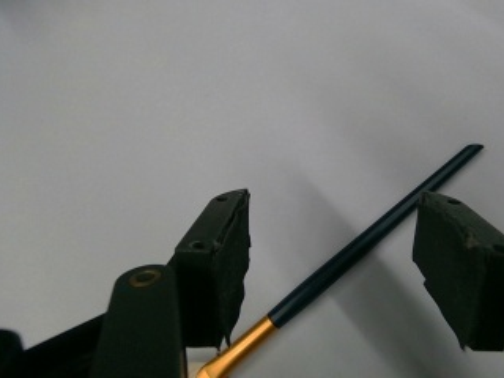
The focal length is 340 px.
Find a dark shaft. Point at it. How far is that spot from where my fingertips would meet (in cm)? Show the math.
Where the fingertips would meet: pixel (325, 215), depth ≈ 11.2 cm
Dark shaft: pixel (312, 287), depth ≈ 13.3 cm
Ahead = object depth - fingertip depth = 13.3 - 11.2 = 2.1 cm
Right of the fingertips ≈ -0.3 cm
Down from the fingertips ≈ 3.0 cm
Straight-line distance = √(ahead² + right² + down²) = √(2.1² + (-0.3)² + 3.0²) = 3.7 cm
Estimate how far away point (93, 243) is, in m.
0.16
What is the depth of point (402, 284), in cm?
12.9
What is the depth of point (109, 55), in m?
0.20
